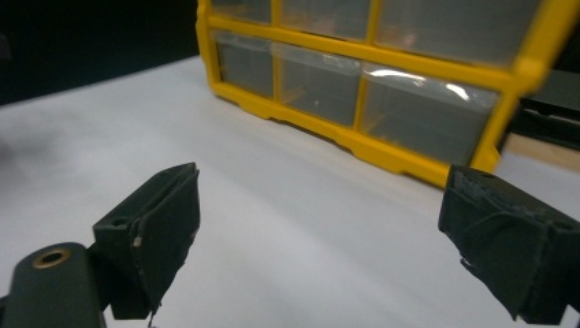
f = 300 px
I want to know how far pixel (63, 224) is from the camera. Use cm. Round it. Leave out the unit.
26
I want to know how far pixel (63, 224) is from pixel (103, 101). Use cm. Round it. Leave out the unit.
27
How far away does pixel (441, 148) sit from the point where this was shot, in cm? Round it. Leave out the unit.
28
